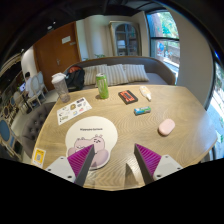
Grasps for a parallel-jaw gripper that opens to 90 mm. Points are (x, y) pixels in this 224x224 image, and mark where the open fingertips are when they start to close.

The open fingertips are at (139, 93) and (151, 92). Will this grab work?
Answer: Yes

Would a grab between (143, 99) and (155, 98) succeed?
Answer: No

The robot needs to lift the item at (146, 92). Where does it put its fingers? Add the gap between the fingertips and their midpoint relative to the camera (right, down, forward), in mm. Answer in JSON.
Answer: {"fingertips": [[140, 94], [151, 93]], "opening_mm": 80, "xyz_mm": [219, -116, 529]}

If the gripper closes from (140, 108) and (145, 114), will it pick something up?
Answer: Yes

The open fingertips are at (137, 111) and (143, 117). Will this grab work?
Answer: No

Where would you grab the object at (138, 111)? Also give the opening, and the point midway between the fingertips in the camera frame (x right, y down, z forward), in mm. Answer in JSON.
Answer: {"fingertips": [[141, 106], [144, 117]], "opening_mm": 74, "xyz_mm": [151, 0, 414]}

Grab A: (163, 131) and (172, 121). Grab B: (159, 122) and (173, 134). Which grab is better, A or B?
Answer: B

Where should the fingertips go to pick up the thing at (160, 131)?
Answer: [[160, 122], [173, 133]]

